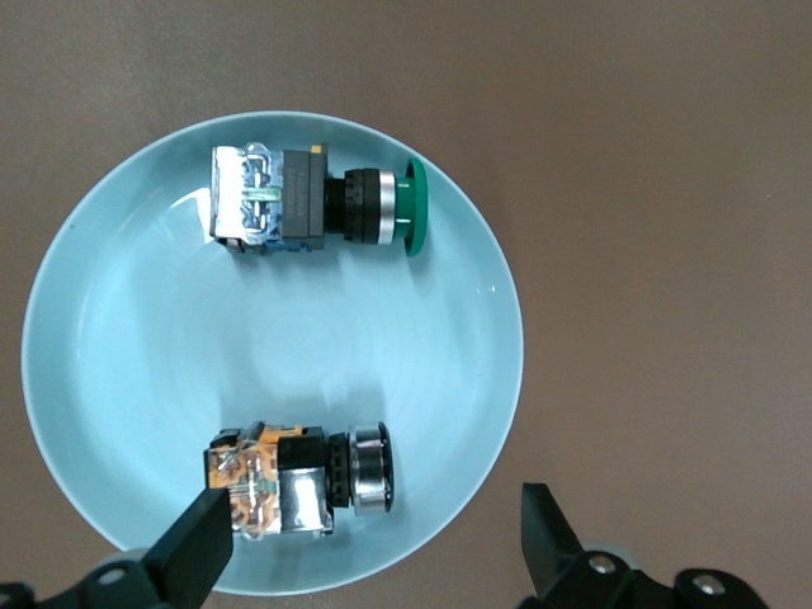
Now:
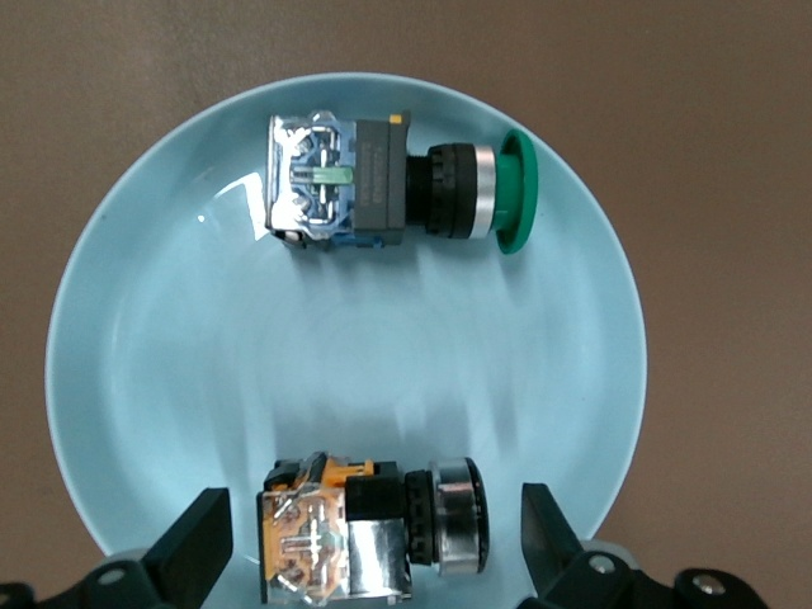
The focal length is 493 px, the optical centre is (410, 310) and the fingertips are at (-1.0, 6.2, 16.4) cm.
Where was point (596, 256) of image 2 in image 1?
[484, 258]
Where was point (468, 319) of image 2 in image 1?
[382, 309]
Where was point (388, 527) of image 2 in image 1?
[313, 475]
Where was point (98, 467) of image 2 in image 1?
[69, 438]
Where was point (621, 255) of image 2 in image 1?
[501, 257]
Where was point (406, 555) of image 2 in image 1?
[328, 497]
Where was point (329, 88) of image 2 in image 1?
[262, 123]
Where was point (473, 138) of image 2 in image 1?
[382, 164]
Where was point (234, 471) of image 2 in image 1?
[185, 438]
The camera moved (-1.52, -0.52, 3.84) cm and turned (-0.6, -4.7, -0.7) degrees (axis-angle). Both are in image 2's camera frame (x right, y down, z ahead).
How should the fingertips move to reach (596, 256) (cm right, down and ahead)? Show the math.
Match in image 1: (484, 258)
Lens distortion: small
Corrected for the turn = (484, 258) rotated by (0.6, 4.7, 0.7) degrees = (527, 253)
Parallax in x = 527 - 596 = -69 px
Pixels from centre = 527 - 410 = 117 px
Depth = (focal length * move right - pixels from centre * move ahead) / parallax = (493 * (-1.52) - 117 * 3.84) / (-69) = (-749.36 - 449.28) / (-69) = -1198.64 / (-69) = 17.4 cm
Right of the camera = (x - centre x) * depth / focal length = (596 - 410) * 17.4 / 493 = 6.6 cm
Down from the camera = (y - centre y) * depth / focal length = (256 - 310) * 17.4 / 493 = -1.9 cm
From the fingertips = (right, down, depth) - fingertips = (6.6, -1.9, 17.4) - (-1.0, 6.2, 16.4) = (7.6, -8.1, 1.0) cm
Between the fingers? no
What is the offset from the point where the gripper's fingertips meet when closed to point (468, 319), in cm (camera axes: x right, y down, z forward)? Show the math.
Match in image 1: (382, 309)
Lens distortion: small
Corrected for the turn = (382, 309) rotated by (0.6, 4.7, 0.7) degrees = (423, 304)
Parallax in x = 423 - 468 = -45 px
Pixels from centre = 423 - 410 = 13 px
Depth = (focal length * move right - pixels from centre * move ahead) / parallax = (493 * (-1.52) - 13 * 3.84) / (-45) = (-749.36 - 49.92) / (-45) = -799.28 / (-45) = 17.8 cm
Right of the camera = (x - centre x) * depth / focal length = (468 - 410) * 17.8 / 493 = 2.1 cm
Down from the camera = (y - centre y) * depth / focal length = (319 - 310) * 17.8 / 493 = 0.3 cm
From the fingertips = (right, down, depth) - fingertips = (2.1, 0.3, 17.8) - (-1.0, 6.2, 16.4) = (3.1, -5.9, 1.4) cm
Between the fingers? no
